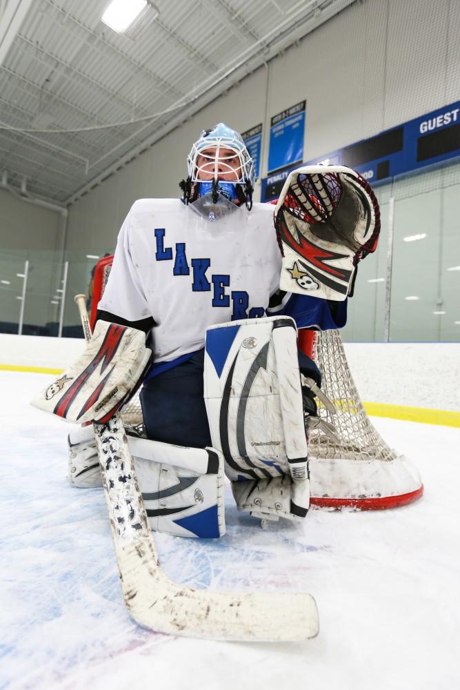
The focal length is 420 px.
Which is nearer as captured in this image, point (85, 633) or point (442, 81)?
point (85, 633)

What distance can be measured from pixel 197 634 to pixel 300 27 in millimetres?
6218

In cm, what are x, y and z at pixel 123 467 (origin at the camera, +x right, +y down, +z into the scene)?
(-18, 21, 71)

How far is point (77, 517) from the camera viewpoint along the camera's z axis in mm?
808

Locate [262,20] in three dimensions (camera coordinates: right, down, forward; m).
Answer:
(0.38, -3.81, 4.98)

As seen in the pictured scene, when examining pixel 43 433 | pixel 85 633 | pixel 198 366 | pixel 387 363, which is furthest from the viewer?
pixel 387 363

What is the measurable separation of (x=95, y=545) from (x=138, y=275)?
507 mm

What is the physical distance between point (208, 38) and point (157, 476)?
6.04 m

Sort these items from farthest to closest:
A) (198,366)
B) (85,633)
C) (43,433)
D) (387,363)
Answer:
1. (387,363)
2. (43,433)
3. (198,366)
4. (85,633)

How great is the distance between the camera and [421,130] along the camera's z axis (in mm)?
3969

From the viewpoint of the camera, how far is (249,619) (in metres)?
0.48

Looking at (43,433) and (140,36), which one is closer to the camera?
(43,433)

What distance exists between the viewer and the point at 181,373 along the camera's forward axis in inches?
32.9

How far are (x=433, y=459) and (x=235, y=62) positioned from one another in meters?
5.74

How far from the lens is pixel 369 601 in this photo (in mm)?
556

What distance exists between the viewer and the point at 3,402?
2238mm

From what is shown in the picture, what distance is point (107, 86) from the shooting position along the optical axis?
6223mm

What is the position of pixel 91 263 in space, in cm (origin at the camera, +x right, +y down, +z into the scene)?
(-175, -103, 536)

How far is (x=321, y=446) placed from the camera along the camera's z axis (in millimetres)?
1054

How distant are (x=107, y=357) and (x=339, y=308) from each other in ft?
1.54

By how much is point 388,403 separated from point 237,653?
246 centimetres

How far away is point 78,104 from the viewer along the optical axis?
6688 mm
